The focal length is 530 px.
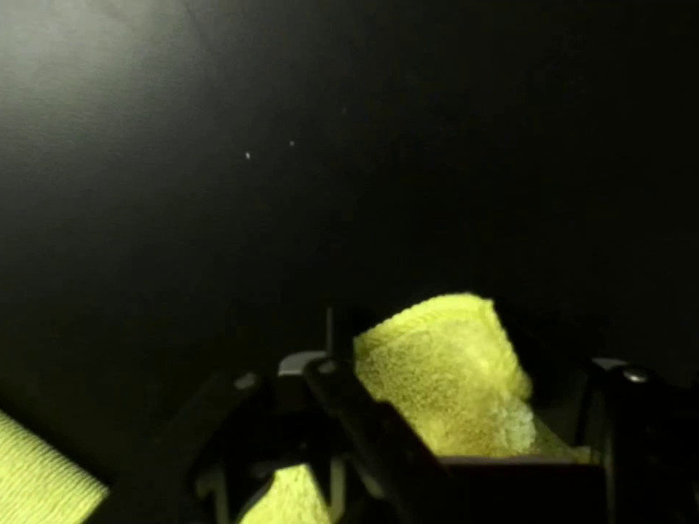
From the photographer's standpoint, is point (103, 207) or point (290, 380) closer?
point (290, 380)

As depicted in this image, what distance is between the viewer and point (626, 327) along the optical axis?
0.17 metres

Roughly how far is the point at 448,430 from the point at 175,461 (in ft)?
0.32

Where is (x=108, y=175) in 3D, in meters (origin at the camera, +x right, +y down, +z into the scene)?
(-0.078, -0.028, 0.171)

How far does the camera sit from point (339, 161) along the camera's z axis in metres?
0.16

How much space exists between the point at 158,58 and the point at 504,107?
0.10 meters

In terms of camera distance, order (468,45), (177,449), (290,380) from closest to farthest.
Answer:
(177,449)
(290,380)
(468,45)

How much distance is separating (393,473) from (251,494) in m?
0.05

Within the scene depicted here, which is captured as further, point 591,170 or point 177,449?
point 591,170

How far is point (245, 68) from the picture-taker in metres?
0.16

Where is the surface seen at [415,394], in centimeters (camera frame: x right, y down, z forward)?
(2.0, 4.1, 16.6)

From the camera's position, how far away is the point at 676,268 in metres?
0.16

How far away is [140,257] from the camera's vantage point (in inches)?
6.90

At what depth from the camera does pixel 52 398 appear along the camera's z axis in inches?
7.42

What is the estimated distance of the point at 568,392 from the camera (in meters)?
0.13

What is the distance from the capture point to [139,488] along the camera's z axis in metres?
0.09

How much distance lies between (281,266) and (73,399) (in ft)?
0.30

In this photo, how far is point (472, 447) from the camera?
16.3 cm

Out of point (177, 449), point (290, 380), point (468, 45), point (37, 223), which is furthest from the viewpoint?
point (37, 223)

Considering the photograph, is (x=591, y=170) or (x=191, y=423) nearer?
(x=191, y=423)

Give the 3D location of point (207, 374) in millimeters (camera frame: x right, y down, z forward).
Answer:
(-49, 39, 181)

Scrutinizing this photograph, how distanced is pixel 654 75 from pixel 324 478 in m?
0.14
